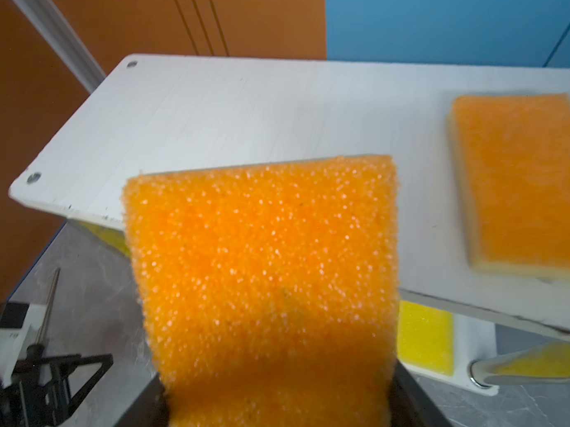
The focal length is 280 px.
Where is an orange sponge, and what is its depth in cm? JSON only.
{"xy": [262, 248], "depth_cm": 6.7}
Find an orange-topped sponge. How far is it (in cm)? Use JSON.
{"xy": [549, 222], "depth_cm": 14.2}
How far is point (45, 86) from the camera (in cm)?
64.3
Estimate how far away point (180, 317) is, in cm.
6.7
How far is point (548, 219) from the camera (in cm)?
14.3
